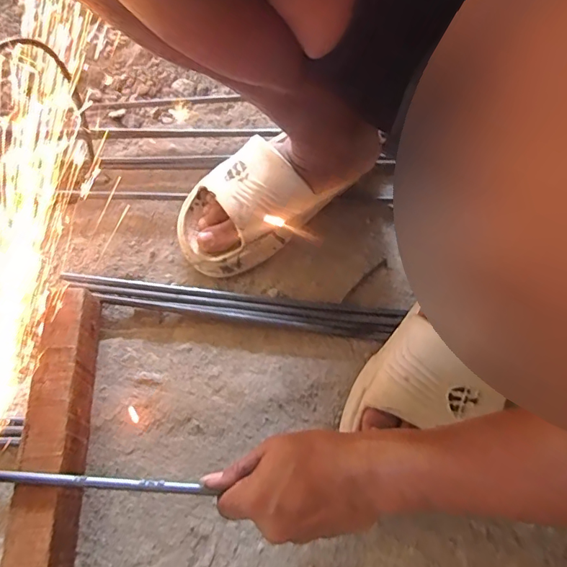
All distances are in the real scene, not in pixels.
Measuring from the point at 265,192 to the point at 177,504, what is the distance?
0.31 metres

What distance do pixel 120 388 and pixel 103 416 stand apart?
30mm

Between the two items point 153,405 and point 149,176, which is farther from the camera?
point 149,176

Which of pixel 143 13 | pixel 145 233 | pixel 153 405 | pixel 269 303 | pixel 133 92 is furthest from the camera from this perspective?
pixel 133 92

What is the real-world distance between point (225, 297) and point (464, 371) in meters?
0.24

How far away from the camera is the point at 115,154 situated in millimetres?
633

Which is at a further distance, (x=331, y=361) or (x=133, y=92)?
(x=133, y=92)

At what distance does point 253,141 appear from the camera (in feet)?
1.77

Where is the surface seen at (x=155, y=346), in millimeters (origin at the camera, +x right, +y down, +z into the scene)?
(-131, 64, 479)

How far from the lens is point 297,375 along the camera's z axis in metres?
0.47

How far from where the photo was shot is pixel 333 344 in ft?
1.60

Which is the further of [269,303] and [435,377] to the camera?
[269,303]

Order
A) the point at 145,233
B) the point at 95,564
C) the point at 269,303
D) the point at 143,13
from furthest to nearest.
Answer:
the point at 145,233, the point at 269,303, the point at 95,564, the point at 143,13

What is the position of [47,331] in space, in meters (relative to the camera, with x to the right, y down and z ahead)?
(-0.212, 0.043, 0.420)

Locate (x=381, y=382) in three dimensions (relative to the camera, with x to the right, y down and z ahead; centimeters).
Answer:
(8.6, 8.7, 42.7)

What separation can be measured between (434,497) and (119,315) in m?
0.35

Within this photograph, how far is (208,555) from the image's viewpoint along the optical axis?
39.5cm

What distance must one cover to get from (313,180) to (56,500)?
37.5 cm

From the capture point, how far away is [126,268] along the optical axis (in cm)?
53.7

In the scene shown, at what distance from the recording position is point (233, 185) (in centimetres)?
51.2

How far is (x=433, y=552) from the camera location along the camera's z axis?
0.40 m

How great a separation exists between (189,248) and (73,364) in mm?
175

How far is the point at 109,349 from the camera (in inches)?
18.69
